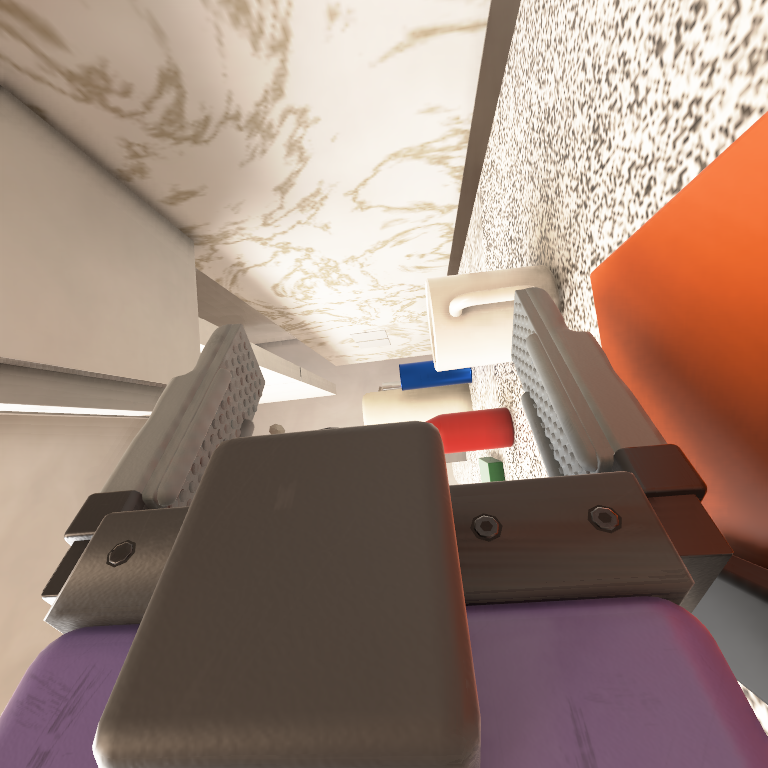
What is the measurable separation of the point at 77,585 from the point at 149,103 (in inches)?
22.48

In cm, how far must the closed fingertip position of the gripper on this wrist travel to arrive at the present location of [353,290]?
103.8

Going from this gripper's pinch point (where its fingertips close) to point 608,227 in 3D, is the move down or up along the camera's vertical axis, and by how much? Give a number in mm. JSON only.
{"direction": "up", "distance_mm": 82}

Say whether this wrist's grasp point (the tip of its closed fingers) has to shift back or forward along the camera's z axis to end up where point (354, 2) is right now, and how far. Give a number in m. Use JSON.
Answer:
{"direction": "forward", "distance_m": 0.231}

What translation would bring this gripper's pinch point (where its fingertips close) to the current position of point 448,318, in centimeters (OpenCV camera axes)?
(5.7, -4.0, 21.3)

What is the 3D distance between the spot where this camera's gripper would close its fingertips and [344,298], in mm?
1097

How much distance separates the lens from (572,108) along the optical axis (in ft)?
0.990

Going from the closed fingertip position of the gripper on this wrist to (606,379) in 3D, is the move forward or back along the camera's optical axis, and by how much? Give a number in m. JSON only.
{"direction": "back", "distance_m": 0.054}

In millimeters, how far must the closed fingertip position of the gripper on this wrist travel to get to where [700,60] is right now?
176

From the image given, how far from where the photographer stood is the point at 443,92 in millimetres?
505

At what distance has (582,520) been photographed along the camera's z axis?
6.6 centimetres

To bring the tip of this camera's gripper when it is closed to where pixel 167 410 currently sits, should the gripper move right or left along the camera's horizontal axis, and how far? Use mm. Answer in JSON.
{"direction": "left", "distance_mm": 58}

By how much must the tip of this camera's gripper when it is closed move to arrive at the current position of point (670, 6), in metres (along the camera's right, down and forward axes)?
(0.128, -0.151, 0.033)

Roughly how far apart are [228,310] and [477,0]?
2.173m

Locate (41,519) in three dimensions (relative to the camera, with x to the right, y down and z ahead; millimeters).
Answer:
(-1491, 590, 1867)

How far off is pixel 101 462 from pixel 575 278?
256.5 cm

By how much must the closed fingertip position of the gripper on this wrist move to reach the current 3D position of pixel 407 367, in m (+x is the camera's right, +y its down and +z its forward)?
(0.058, -0.023, 0.874)

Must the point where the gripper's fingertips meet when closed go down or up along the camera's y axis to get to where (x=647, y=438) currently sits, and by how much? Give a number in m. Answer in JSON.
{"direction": "down", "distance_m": 0.027}

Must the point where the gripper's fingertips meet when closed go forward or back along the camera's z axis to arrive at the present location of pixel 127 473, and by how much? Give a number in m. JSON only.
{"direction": "back", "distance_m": 0.057}

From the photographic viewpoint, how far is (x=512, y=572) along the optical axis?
61mm
